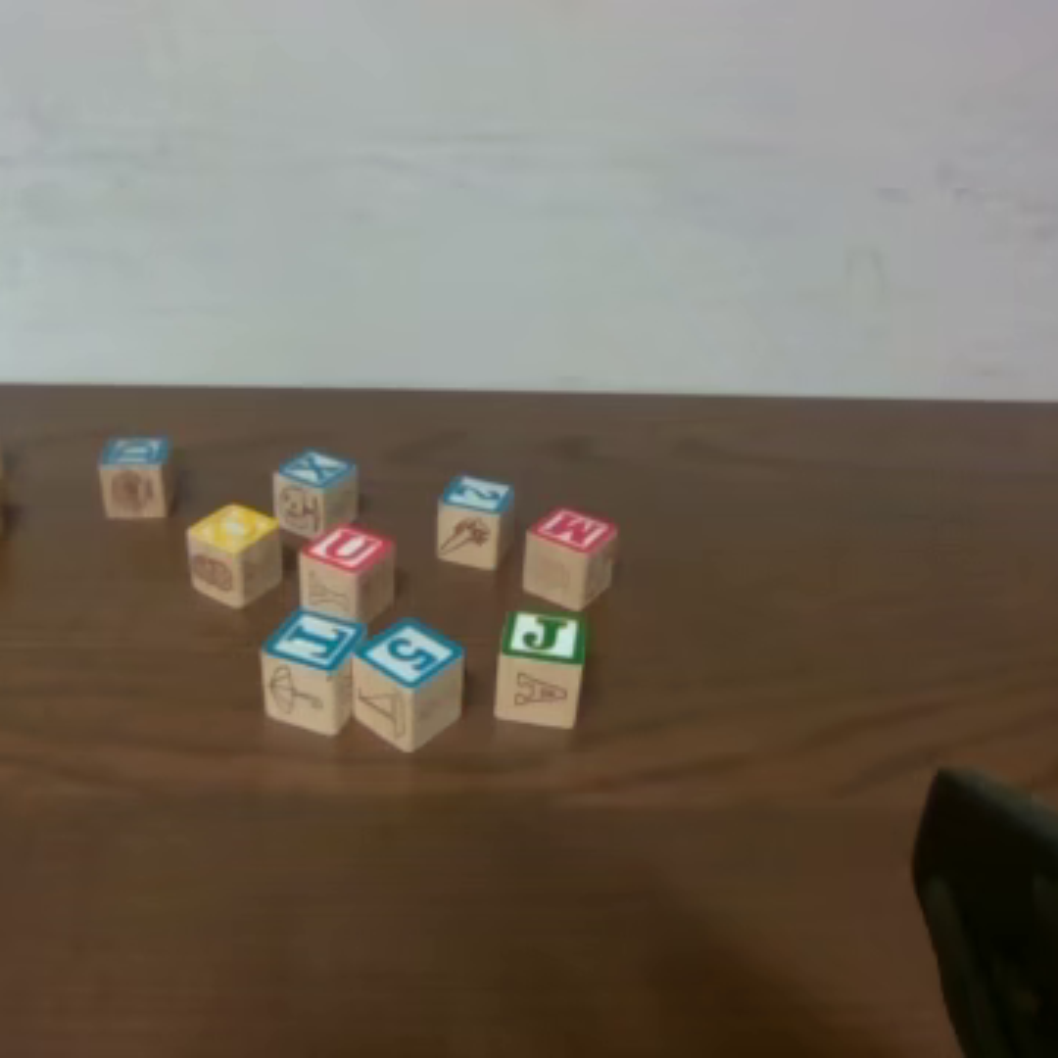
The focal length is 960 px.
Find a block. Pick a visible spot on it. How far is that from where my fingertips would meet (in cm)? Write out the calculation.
Where the fingertips would meet: at (408, 875), depth: about 9.5 cm
Block: at (409, 662), depth: about 33.8 cm
Ahead = object depth - fingertip depth = 33.8 - 9.5 = 24.3 cm
Right of the fingertips: about 0.0 cm
Down from the fingertips: about 1.4 cm
Distance = sqrt(ahead^2 + right^2 + down^2) = sqrt(24.3^2 + 0.0^2 + 1.4^2) = 24.3 cm
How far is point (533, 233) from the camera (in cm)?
57.9
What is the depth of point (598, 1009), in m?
0.26
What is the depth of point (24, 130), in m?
0.55
